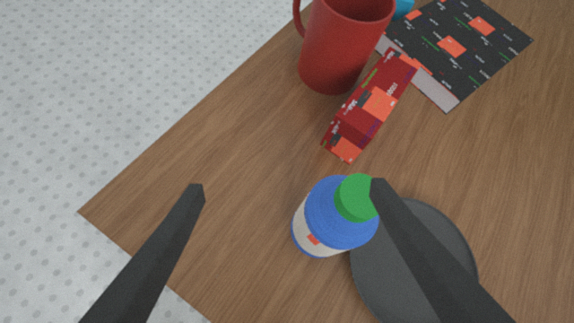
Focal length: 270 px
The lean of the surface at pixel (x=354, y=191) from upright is 90°.
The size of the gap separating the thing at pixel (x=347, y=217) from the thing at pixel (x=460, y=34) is 219 mm.
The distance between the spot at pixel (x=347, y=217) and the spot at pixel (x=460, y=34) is 388 mm.
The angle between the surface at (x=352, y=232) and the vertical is 33°.
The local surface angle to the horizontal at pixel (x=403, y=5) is 89°.
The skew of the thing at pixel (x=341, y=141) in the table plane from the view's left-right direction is 54°.
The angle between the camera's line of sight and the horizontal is 64°.
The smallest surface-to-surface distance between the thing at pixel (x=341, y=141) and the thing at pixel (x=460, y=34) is 44 mm.
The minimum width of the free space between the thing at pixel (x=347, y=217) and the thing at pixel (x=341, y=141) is 57 mm.
